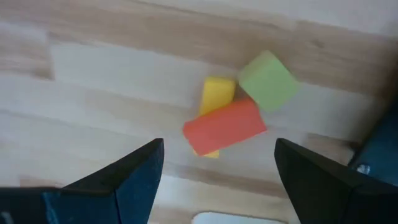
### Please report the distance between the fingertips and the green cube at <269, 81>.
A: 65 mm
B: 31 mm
A

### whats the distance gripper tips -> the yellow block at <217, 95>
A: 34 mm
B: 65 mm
B

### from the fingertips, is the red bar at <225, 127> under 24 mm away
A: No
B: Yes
A

